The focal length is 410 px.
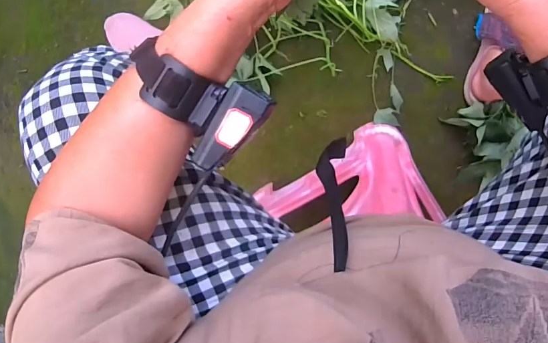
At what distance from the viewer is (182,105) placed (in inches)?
10.78

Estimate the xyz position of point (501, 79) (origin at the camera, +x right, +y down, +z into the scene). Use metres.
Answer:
(0.190, -0.070, 0.300)

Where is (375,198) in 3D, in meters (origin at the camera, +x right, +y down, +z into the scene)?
(0.144, 0.041, 0.575)

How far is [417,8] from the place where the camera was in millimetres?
685

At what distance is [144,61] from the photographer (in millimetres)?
270

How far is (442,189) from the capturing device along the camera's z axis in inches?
32.02

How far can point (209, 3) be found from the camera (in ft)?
0.849

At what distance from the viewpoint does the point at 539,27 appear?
22.8cm

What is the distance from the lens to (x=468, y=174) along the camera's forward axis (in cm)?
78.7

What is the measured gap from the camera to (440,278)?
23.7 centimetres

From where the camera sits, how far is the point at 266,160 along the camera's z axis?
2.756 ft

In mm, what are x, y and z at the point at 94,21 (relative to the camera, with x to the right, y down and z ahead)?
(-395, -313, 794)
